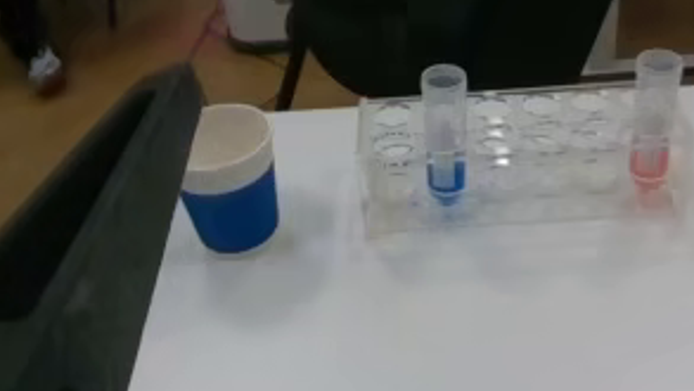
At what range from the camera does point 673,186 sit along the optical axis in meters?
0.543

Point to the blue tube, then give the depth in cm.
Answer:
(444,136), 51.0 cm

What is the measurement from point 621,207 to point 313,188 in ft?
0.779

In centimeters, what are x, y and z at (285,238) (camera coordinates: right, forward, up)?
(-4.3, 57.8, -3.0)

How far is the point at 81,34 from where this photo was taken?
2491 mm

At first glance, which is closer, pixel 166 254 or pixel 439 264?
pixel 439 264

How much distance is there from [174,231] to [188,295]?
6.9 centimetres

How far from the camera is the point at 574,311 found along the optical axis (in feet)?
1.607

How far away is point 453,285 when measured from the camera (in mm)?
521

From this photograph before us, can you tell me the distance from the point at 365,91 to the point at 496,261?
0.786 metres

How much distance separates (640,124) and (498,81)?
2.075 feet

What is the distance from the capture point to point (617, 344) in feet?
1.530

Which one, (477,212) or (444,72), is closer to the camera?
(444,72)

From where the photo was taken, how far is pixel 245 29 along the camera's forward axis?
2251mm

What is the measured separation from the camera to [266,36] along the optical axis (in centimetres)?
225.5

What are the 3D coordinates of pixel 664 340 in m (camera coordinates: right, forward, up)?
(0.197, 0.464, -0.089)

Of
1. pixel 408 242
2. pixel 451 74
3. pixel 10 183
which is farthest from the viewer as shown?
pixel 10 183

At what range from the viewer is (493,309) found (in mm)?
501

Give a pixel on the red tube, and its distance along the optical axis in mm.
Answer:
(657, 124), 499 mm
